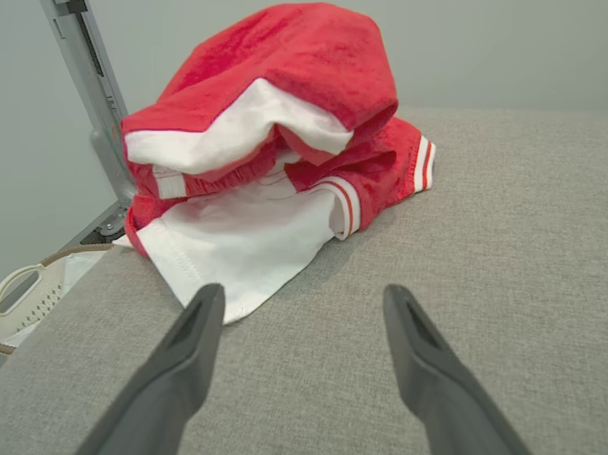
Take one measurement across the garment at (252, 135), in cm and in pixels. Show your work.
True span ≈ 15.3 cm
Endpoints: (193, 51), (326, 241)
Span in the image = √((326 - 193)² + (241 - 51)²) = 232 px
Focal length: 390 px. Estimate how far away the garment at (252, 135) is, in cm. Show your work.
Distance from the camera = focal length × true span / span in the image = 390 × 15.3 / 232 = 25.7 cm
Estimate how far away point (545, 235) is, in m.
0.24
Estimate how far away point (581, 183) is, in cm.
27.7
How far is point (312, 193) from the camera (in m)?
0.24
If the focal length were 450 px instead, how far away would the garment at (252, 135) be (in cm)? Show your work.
Distance from the camera = focal length × true span / span in the image = 450 × 15.3 / 232 = 29.7 cm
